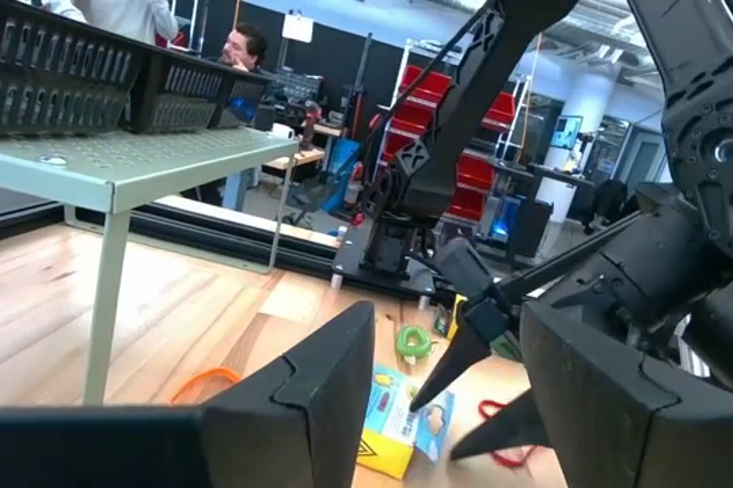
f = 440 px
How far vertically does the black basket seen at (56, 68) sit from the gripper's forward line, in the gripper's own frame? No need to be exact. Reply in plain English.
The TCP, moving up or down in the tool frame to center on the black basket seen at (56, 68), needs to go 64 mm up.
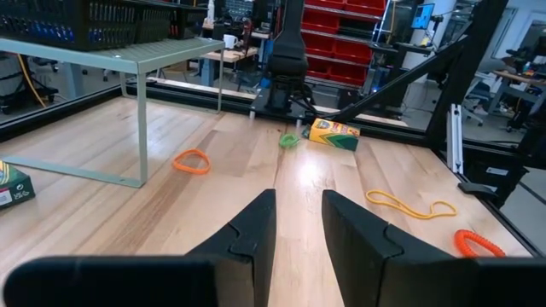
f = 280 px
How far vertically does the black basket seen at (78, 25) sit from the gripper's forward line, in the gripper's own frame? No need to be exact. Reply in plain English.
The TCP, moving up or down in the tool frame to center on the black basket seen at (78, 25), needs to go 84 mm up.
